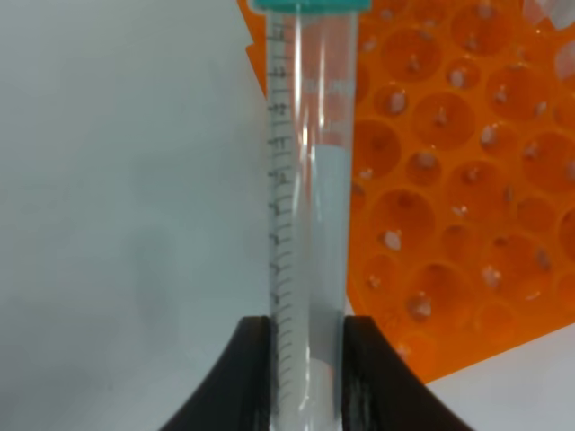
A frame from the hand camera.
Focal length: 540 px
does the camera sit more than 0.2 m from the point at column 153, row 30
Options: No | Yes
Yes
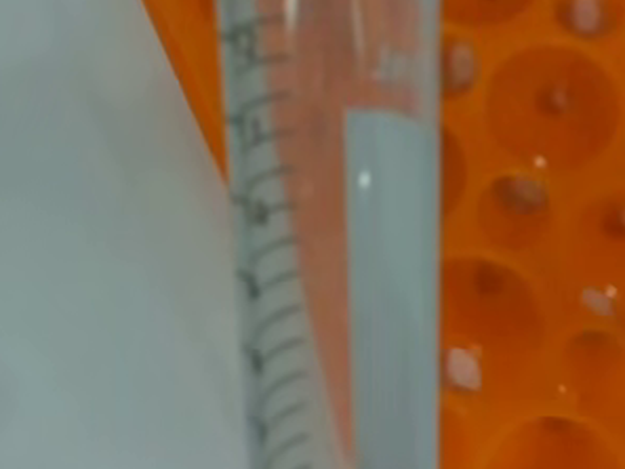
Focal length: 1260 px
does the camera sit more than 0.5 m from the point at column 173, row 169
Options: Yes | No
No
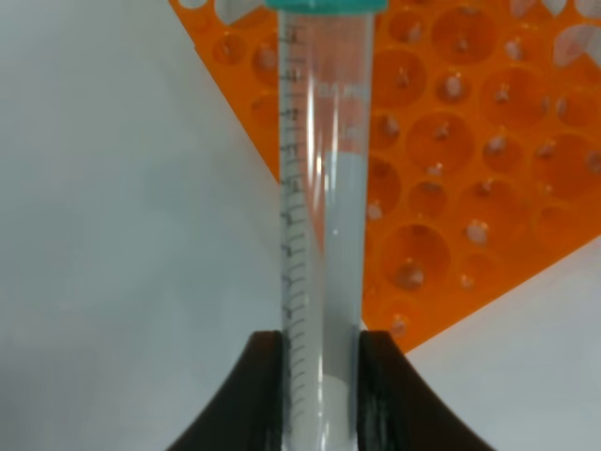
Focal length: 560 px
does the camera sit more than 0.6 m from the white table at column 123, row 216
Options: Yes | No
No
